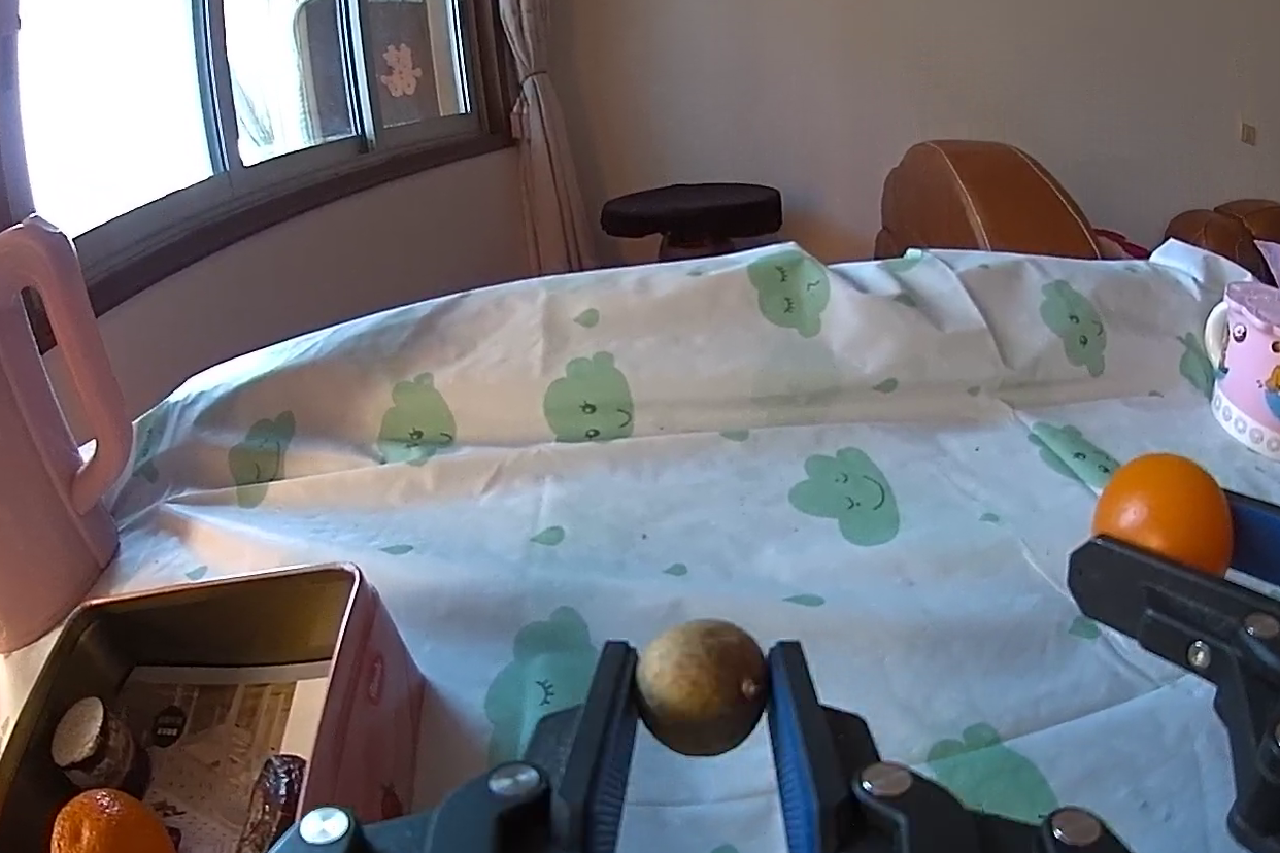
If someone viewed this photo upside down, would the dark stool at pixel 693,213 look higher than the small round brown fruit at pixel 704,685 to them?
(A) no
(B) yes
Answer:
A
Which statement about distance from the camera is true: the dark stool at pixel 693,213 is nearer or the small round brown fruit at pixel 704,685 is nearer?
(A) the small round brown fruit is nearer
(B) the dark stool is nearer
Answer:
A
